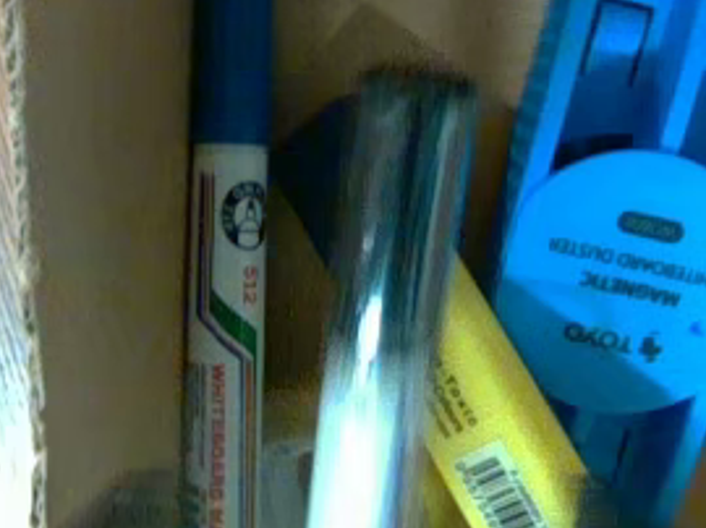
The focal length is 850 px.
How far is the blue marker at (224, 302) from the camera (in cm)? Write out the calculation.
True span: about 1.5 cm
Edge pixels: (188, 302), (264, 304)
Span in pixels = sqrt((264 - 188)^2 + (304 - 302)^2) = 76 px
Depth = focal length * true span / span in pixels = 850 * 1.5 / 76 = 16.8 cm
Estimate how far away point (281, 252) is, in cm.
19.0
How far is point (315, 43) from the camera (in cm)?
18.4
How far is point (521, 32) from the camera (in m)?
0.184
